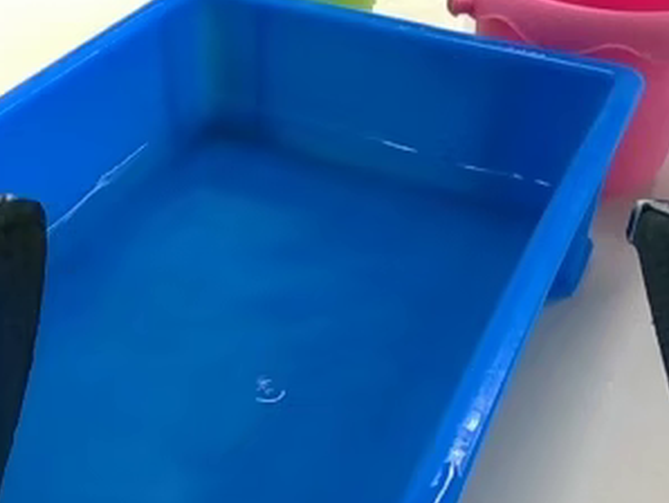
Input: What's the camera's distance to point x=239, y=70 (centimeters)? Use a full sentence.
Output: The camera is separated from point x=239, y=70 by 38.4 cm.
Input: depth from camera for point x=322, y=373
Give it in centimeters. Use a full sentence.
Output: Point x=322, y=373 appears at a camera distance of 28.7 cm.
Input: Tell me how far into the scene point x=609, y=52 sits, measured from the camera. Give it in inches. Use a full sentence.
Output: Point x=609, y=52 has a depth from the camera of 13.2 in.
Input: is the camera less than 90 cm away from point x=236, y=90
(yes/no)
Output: Yes.
